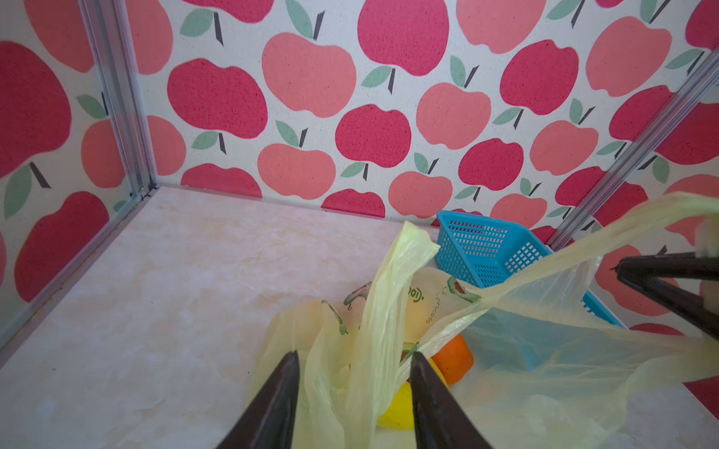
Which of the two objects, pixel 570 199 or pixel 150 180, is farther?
pixel 570 199

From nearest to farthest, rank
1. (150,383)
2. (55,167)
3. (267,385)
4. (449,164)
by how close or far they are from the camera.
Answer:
(267,385), (150,383), (55,167), (449,164)

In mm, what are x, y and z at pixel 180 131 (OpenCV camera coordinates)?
(-367, -176, 531)

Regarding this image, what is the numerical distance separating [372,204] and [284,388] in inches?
24.80

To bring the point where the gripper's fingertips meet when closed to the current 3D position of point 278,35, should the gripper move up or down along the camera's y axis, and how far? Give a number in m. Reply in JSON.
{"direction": "up", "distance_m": 0.369}

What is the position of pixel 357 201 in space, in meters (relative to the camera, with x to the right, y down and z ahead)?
(0.009, -0.047, 0.683)

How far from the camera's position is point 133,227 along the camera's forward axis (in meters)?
0.447

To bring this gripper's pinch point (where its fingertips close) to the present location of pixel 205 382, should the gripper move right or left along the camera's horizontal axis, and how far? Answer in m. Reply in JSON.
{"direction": "left", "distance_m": 0.181}

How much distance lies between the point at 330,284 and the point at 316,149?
0.298 m

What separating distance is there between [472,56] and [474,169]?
0.840 feet

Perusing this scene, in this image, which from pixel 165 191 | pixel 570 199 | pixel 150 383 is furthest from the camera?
pixel 570 199

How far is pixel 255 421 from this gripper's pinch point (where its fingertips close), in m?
0.041

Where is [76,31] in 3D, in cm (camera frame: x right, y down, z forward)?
(-41.9, -26.7, 37.9)

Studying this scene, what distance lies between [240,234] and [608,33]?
0.864m

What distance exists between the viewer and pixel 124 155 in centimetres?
51.0

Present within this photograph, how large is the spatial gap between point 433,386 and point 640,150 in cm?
96.5

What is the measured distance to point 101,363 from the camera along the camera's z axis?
0.960 feet

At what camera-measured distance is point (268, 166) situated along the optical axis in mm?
599

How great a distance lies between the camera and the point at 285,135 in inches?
22.21

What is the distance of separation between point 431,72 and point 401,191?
27.0 cm

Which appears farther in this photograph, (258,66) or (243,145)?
(243,145)

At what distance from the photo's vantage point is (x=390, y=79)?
531mm

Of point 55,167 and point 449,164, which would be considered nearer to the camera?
point 55,167

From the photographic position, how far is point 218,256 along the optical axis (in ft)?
1.473

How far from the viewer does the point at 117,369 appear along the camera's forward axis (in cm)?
29.3

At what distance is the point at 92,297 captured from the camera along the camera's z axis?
34.3 cm

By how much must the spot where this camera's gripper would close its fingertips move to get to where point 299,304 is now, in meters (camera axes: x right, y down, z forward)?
(-0.091, 0.078, 0.318)
